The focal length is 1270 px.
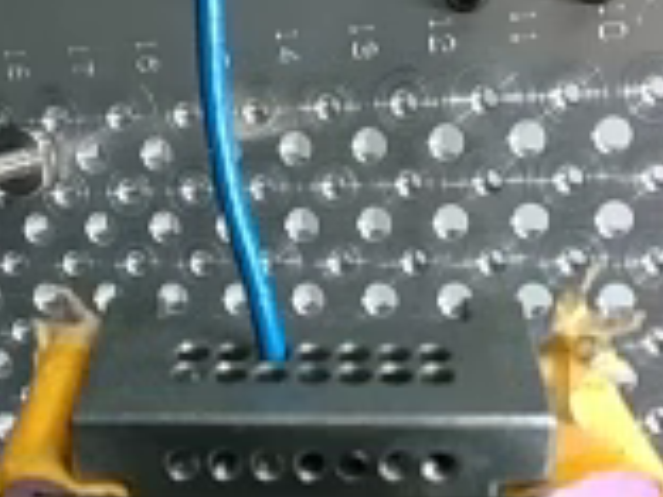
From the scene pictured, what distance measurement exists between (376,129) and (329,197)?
2.2cm

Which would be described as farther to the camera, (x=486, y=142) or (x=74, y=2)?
(x=74, y=2)

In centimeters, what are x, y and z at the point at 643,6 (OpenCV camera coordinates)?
(7.1, -5.5, 29.4)

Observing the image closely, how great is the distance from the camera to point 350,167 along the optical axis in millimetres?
326

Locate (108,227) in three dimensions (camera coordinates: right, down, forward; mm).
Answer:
(-63, -6, 355)

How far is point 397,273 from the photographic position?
0.328 meters

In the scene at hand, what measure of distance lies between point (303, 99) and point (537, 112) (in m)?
0.060

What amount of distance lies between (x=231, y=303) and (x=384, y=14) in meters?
0.088

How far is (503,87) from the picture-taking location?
1.013 feet

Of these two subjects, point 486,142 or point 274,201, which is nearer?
point 486,142

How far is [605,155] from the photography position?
0.998 ft

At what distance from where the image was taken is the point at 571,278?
31.3cm

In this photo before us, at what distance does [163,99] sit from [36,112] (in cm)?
4.0

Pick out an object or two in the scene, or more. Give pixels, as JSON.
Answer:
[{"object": "blue cable", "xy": [206, 27]}, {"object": "connector", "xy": [303, 388]}]

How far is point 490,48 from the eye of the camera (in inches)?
12.11

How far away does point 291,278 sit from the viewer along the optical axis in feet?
1.107

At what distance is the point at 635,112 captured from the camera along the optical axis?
30.0cm
